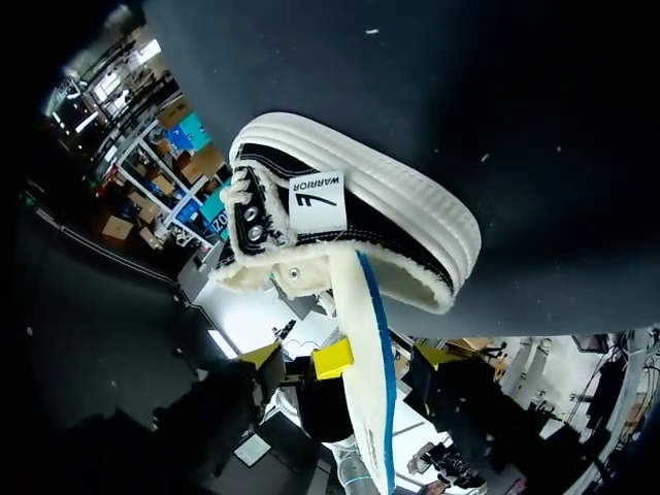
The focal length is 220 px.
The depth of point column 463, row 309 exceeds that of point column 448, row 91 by 0.147 m.
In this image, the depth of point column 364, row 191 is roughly 0.113 m.
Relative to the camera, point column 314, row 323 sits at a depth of 3.119 m.
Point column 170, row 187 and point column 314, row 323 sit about 2.787 m from each other.
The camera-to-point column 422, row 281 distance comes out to 0.108 m.
